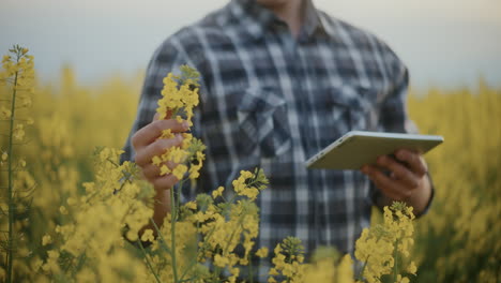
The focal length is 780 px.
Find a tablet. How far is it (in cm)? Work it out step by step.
Location: (368, 149)
Opposite edges: (306, 161), (441, 136)
Size in pixels = √((441 − 306)² + (161 − 136)²) = 137 px
True size ≈ 24.2 cm
Distance = focal length × true size ÷ size in pixels = 780 × 24.2 ÷ 137 = 137.8 cm
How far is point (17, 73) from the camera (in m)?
1.080
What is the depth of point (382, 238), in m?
1.034
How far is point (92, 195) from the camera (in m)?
1.007
